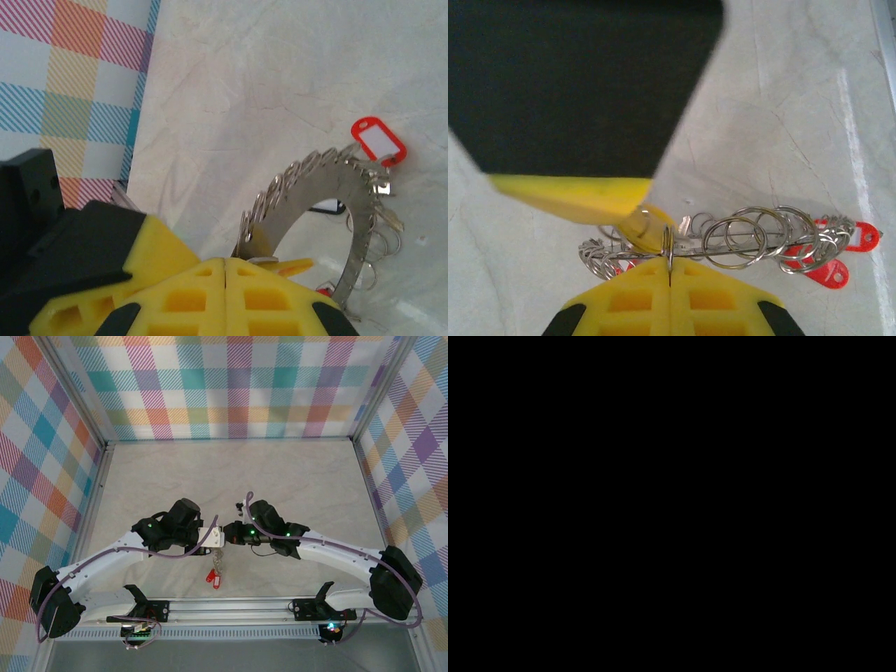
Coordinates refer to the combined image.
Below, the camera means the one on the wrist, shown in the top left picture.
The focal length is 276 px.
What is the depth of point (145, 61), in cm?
62.7
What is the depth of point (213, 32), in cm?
38.1
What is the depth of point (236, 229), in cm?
31.7
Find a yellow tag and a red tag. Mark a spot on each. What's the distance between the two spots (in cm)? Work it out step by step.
Yellow tag: pixel (297, 266), depth ~ 12.4 cm
Red tag: pixel (378, 140), depth ~ 20.2 cm
Difference across the image ~ 10.5 cm
Depth difference = 20.2 - 12.4 = 7.8 cm
Distance = sqrt(difference across the image**2 + depth difference**2) = sqrt(10.5**2 + 7.8**2) = 13.1 cm
